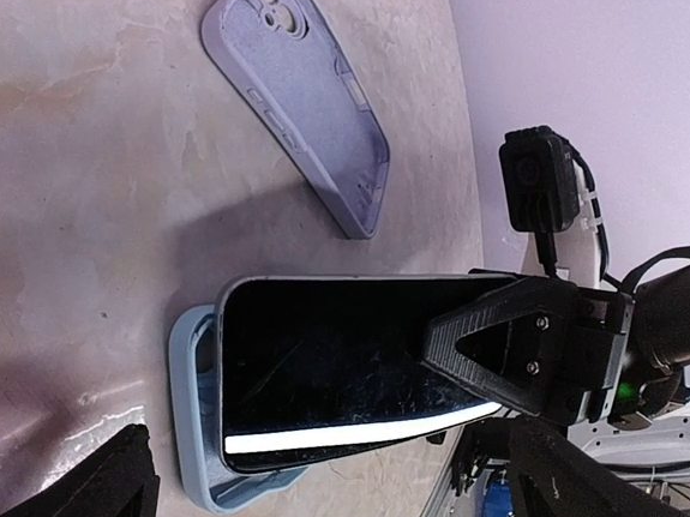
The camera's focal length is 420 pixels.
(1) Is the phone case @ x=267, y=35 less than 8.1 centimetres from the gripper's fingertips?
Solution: No
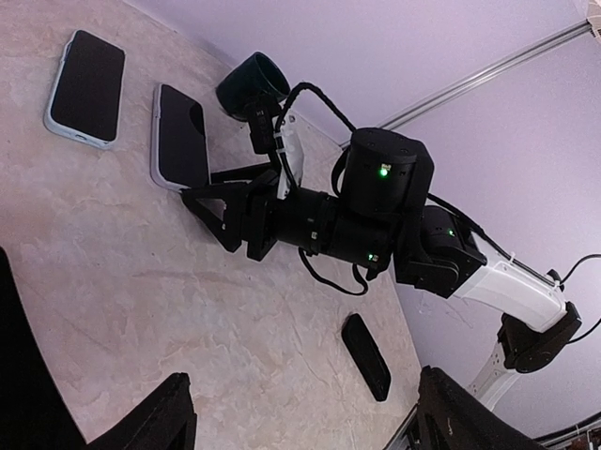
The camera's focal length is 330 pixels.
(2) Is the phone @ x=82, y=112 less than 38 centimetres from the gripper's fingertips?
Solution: Yes
